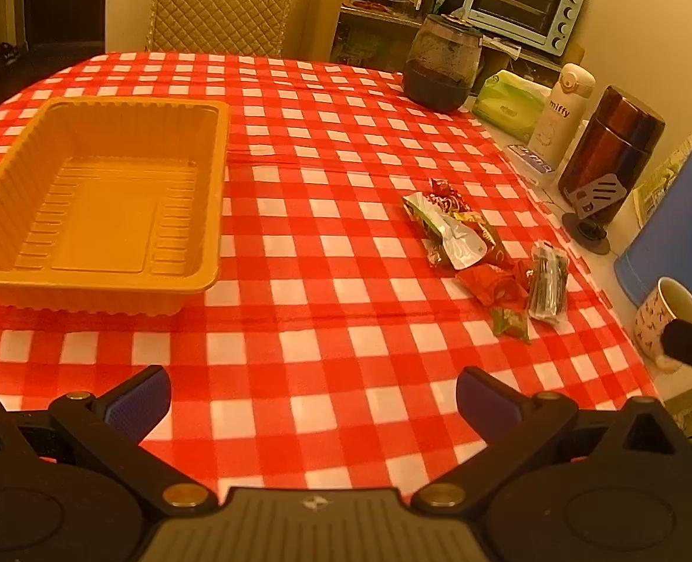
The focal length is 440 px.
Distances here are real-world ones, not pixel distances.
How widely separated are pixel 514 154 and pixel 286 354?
0.508 metres

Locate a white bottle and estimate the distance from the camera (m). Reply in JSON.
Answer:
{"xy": [561, 112], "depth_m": 0.620}

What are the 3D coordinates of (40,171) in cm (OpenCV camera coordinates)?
(-30.7, -11.0, 35.4)

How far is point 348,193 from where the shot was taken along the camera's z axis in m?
0.486

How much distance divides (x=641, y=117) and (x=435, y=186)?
0.347m

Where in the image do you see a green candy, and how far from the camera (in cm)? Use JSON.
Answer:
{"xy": [513, 323], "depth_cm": 38.9}

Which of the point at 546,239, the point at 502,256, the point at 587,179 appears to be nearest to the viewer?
the point at 502,256

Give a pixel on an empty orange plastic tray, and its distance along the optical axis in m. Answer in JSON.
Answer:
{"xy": [91, 203], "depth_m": 0.376}

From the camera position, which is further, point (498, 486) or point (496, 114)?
point (496, 114)

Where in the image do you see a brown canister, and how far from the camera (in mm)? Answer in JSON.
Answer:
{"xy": [610, 151], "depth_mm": 551}

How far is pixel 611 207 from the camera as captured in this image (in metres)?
0.550

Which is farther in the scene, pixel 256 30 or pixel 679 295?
pixel 256 30

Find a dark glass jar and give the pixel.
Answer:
(443, 63)

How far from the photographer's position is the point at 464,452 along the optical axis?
301 millimetres

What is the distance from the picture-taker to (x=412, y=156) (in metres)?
0.584

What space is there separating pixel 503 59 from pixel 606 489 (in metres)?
1.500

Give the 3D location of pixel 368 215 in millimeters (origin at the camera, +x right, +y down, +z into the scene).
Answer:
(24, -70, 467)

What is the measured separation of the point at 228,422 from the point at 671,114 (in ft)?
4.359

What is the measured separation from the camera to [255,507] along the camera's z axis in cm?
5.8

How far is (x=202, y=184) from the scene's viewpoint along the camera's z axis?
382mm

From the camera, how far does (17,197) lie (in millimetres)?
311

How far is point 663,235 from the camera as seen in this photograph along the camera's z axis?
1.467 feet

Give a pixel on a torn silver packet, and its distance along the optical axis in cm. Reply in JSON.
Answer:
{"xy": [460, 243], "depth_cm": 43.8}
